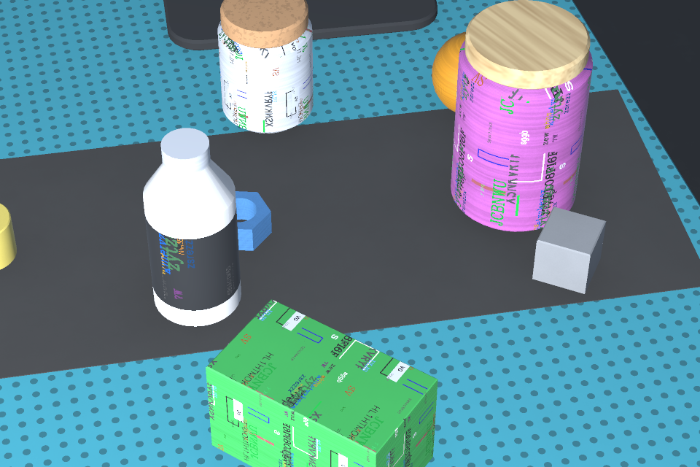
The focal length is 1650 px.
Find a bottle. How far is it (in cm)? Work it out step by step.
Pixel: (192, 233)
Edges: (146, 230), (237, 223)
Size in pixels = √((237 - 146)² + (230 - 223)²) = 91 px
Physical size ≈ 5.7 cm
Distance from the camera = focal length × physical size / size in pixels = 1650 × 5.7 / 91 = 103.4 cm
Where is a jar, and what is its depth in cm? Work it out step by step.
Pixel: (265, 63)
Edges: (220, 67), (312, 65)
Size in pixels = √((312 - 220)² + (67 - 65)²) = 92 px
Physical size ≈ 6.7 cm
Distance from the camera = focal length × physical size / size in pixels = 1650 × 6.7 / 92 = 120.2 cm
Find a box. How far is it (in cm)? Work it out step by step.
Pixel: (316, 398)
Edges: (213, 359), (427, 462)
Size in pixels = √((427 - 213)² + (462 - 359)²) = 237 px
Physical size ≈ 14.6 cm
Distance from the camera = focal length × physical size / size in pixels = 1650 × 14.6 / 237 = 101.6 cm
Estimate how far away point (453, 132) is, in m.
1.24
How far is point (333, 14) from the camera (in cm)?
132.8
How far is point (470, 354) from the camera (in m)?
1.07
